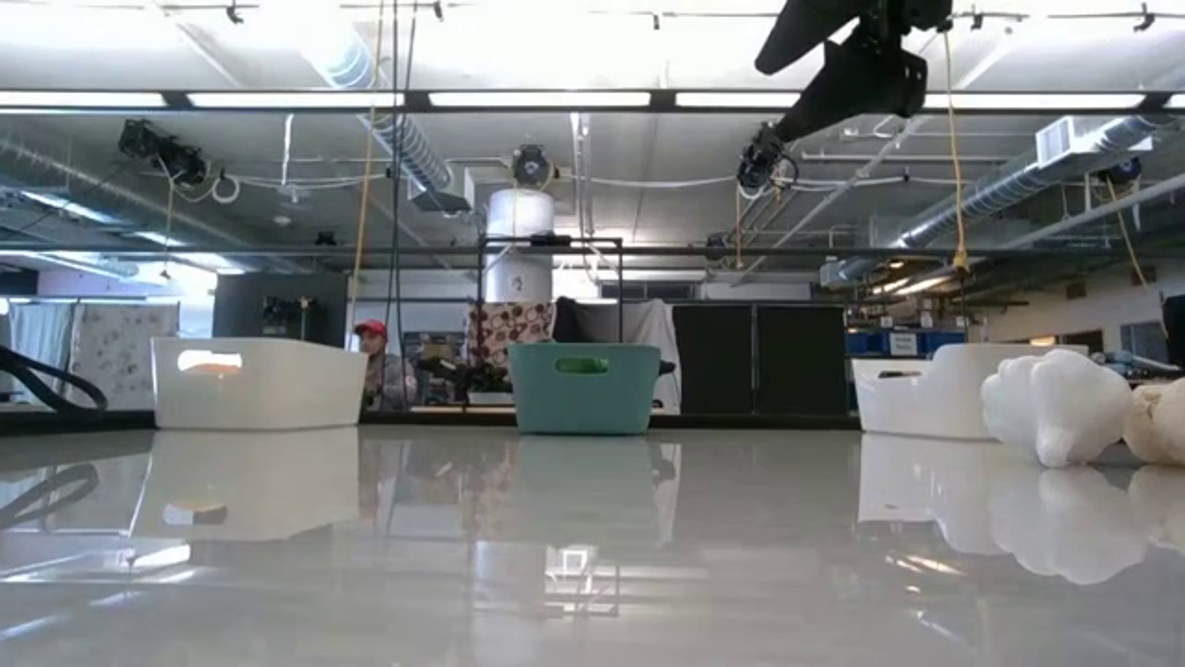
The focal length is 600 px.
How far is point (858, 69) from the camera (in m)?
0.363
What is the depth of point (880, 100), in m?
0.359
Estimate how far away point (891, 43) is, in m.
0.364
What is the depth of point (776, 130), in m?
0.365
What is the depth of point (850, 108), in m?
0.355
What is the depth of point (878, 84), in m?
0.354
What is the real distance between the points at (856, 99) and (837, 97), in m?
0.010
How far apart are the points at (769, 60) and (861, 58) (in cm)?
10.1
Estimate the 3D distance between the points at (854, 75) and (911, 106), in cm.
4.7
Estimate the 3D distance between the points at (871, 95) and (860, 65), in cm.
2.4
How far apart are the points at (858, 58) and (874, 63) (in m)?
0.011
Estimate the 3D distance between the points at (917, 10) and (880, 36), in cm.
2.2
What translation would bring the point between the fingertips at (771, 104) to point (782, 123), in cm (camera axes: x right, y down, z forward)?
1.5, 0.1, 2.7
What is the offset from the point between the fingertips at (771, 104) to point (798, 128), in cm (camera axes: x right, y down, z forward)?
2.3, 0.6, 2.2
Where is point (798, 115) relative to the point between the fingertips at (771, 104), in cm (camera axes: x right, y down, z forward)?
2.4, -0.3, 2.5
